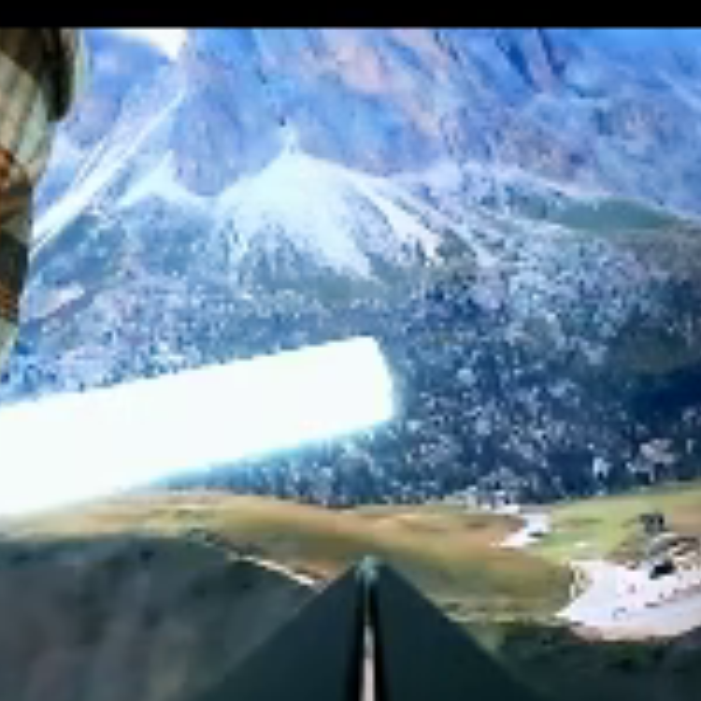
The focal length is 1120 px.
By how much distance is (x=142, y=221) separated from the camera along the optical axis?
726 millimetres

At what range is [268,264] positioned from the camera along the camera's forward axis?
2.457 feet

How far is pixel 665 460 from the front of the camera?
2.608 feet

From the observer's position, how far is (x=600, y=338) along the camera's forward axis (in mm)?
826

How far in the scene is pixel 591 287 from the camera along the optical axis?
843mm

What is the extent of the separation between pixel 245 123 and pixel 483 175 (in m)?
0.185

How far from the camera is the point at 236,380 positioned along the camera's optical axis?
70.3cm

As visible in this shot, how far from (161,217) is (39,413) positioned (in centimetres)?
15.8

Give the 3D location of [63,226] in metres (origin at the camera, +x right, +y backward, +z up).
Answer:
(-0.179, -0.705, 0.077)

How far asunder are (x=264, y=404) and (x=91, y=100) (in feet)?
0.759

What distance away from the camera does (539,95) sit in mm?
904

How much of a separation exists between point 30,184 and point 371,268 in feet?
0.857

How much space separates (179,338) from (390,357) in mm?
143

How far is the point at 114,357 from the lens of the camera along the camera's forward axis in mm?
683

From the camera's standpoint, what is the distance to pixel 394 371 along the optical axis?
75.1 cm

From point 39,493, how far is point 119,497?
0.045 m

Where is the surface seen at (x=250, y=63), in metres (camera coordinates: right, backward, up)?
(-0.071, -0.809, 0.202)

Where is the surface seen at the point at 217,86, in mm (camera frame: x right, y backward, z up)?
(-92, -789, 182)
